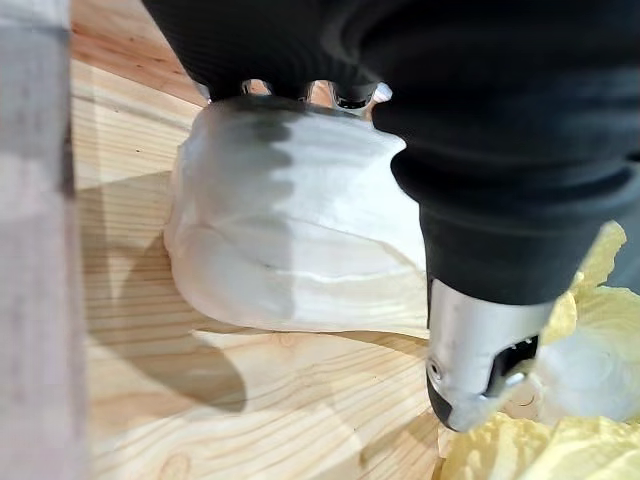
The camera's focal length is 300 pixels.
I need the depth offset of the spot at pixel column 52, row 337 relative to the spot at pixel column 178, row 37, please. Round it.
roughly 0.03 metres
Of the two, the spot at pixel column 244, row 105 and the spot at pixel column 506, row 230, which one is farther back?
the spot at pixel column 244, row 105
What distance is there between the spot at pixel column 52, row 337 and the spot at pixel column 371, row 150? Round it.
roughly 0.14 metres
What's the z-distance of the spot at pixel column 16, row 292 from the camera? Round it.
roughly 0.11 metres
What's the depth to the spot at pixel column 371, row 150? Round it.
roughly 0.13 metres
